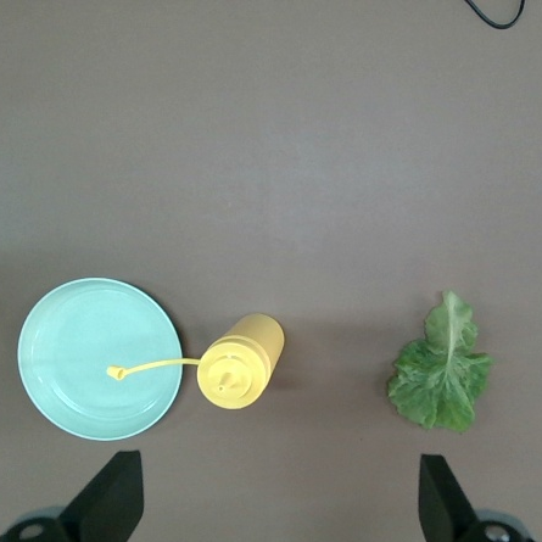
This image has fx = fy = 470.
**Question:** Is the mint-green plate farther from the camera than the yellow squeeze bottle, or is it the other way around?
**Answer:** mint-green plate

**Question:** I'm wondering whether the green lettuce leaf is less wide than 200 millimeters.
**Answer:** Yes

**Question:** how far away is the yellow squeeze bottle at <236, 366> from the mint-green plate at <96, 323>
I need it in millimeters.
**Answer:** 261

